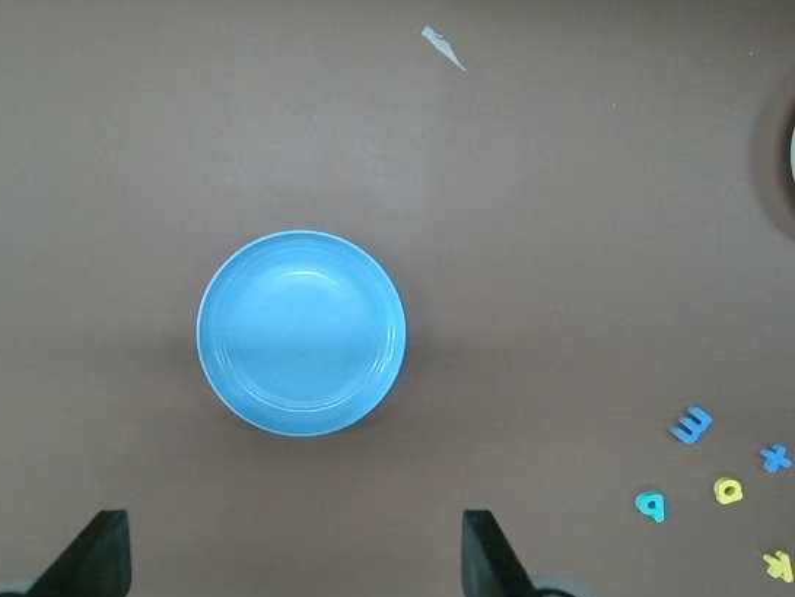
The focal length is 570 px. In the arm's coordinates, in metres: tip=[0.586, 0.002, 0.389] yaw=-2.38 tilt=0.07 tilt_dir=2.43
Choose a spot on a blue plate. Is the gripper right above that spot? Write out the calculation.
Blue plate: pixel (301, 330)
Spot straight below the gripper: (319, 311)
Gap right in the picture ≈ -0.018 m
Gap up in the picture ≈ -0.017 m
Picture right, in the arm's axes = (cos(yaw), sin(yaw)) = (cos(-2.38), sin(-2.38)) = (-0.724, -0.690)
Picture up, in the arm's axes = (-sin(yaw), cos(yaw)) = (0.690, -0.724)
Move = gap right × picture right + gap up × picture up = -0.018 × (-0.724, -0.690) + (-0.017) × (0.690, -0.724) = (0.001, 0.025) m
New position = tip + move = (0.586, 0.002) + (0.001, 0.025) = (0.587, 0.027) m
Distance to move = √(0.001² + 0.025²) = 0.025 m
Lined up (within 0.02 m)? 0.025 ≥ 0.02, so no
